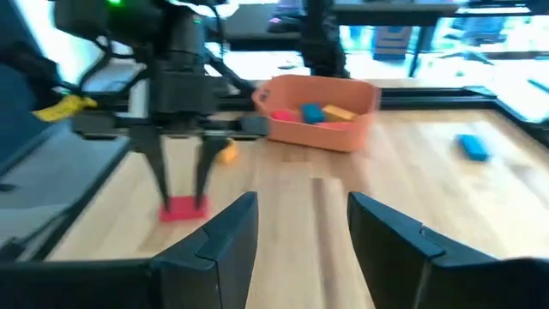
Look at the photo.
1. From the camera's view, which side of the yellow cube at (336, 114) should I push, right or left, to slide it away from the red block at (182, 213)?
Left
2. If the camera had to dodge the red block at (182, 213), which way should it dodge, right or left?
Right
